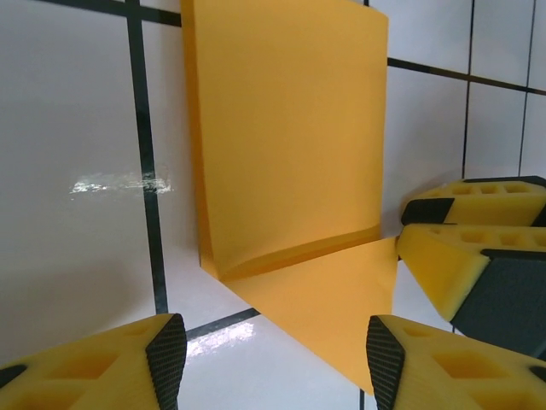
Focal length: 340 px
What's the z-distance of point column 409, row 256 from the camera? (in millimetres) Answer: 157 mm.
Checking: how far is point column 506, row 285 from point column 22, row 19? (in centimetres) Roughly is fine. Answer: 17 cm.
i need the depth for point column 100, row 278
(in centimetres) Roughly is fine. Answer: 10 cm.
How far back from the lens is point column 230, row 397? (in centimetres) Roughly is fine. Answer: 13 cm.
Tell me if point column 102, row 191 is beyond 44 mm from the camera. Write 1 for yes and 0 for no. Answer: 1
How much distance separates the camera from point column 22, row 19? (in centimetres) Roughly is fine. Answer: 8 cm.
